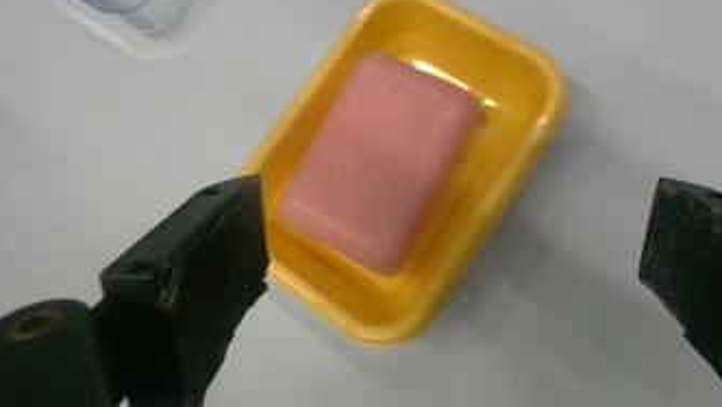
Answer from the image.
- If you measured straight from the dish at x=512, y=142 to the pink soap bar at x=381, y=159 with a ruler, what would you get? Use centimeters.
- Roughly 5.5 centimeters
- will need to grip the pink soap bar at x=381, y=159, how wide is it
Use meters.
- Roughly 0.051 meters
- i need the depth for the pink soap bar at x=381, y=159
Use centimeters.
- Roughly 17.5 centimeters
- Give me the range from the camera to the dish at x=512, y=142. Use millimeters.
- Roughly 191 millimeters
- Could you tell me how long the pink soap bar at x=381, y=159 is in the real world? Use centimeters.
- Roughly 7.5 centimeters
